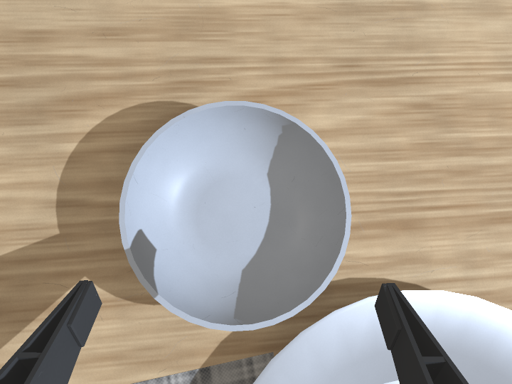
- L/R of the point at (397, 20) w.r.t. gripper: Right
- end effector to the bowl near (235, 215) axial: 0.088 metres
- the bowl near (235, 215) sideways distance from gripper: Left: 0.007 metres
